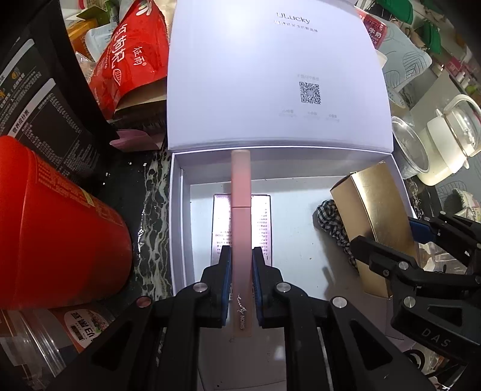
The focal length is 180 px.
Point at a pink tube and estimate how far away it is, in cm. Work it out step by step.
Pixel: (240, 228)
Opposite edges: (231, 243), (251, 243)
Apparent size = 251 - 231 = 20 px
Actual size ≈ 1.3 cm
Depth = focal length · actual size / apparent size = 180 · 1.3 / 20 = 11.7 cm
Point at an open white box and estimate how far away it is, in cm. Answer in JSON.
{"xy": [180, 217], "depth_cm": 12.9}
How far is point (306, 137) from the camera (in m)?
0.130
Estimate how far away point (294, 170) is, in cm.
16.7
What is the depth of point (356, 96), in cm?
12.5
